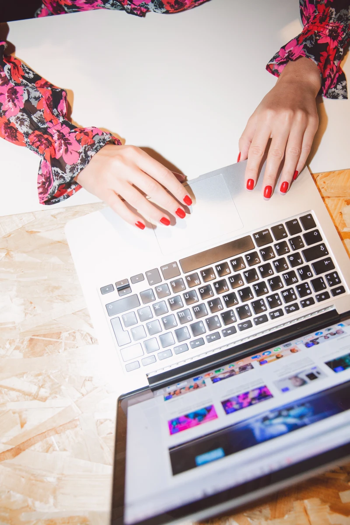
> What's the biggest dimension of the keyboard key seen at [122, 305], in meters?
0.039 m
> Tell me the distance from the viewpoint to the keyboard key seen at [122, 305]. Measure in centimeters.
41.3 cm
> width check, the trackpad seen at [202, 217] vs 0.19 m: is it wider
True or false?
false
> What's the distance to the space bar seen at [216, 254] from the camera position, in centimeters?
41.7 cm
